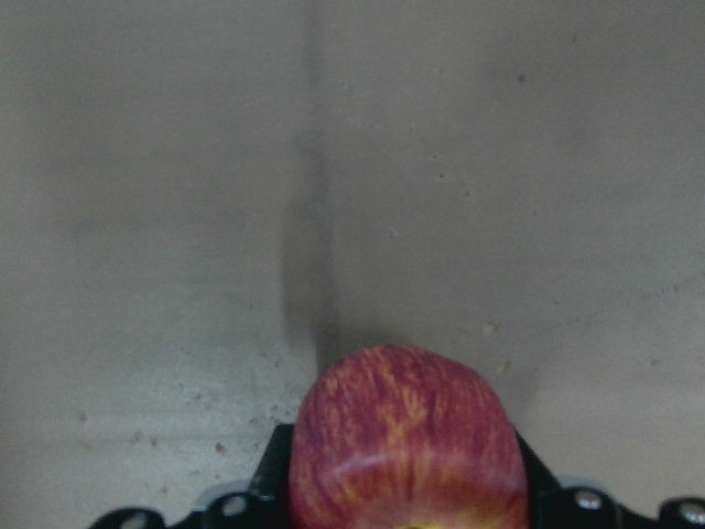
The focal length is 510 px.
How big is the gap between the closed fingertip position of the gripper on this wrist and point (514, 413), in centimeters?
4.0

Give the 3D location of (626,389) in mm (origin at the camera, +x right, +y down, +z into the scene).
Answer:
(84, 40, 160)

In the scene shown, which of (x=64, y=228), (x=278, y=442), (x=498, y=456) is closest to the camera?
(x=498, y=456)

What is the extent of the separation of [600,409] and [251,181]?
0.129m

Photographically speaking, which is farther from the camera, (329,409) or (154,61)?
(154,61)

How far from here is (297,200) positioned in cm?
15.0

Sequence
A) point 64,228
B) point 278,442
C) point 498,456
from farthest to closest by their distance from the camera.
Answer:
point 64,228
point 278,442
point 498,456

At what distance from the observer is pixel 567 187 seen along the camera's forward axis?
14.9 cm

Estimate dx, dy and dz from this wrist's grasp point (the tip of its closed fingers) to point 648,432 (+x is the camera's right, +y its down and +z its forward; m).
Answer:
(0.082, -0.005, 0.002)

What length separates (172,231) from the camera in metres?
0.152

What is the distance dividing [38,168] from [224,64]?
63 millimetres

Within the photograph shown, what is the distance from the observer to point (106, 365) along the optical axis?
15.9 centimetres

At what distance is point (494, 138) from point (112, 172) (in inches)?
4.39

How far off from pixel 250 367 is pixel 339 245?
0.156ft

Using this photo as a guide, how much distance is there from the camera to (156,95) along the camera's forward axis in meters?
0.145

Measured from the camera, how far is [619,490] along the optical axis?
165 mm

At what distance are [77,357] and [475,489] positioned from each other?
0.410 feet

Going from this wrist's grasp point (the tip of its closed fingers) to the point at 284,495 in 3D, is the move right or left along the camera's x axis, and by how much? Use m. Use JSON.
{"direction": "left", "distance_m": 0.027}

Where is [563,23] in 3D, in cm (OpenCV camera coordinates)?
(5.7, -6.6, 14.2)

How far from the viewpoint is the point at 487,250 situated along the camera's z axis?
0.500ft

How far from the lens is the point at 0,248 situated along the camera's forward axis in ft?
0.501

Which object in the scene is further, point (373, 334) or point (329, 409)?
point (373, 334)

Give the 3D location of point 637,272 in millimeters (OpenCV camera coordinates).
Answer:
(84, 4, 153)

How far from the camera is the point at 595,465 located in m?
0.164

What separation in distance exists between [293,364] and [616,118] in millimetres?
120

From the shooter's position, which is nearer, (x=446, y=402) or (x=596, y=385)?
(x=446, y=402)

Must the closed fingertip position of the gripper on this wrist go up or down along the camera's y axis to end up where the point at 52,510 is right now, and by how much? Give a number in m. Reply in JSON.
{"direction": "down", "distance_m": 0.023}
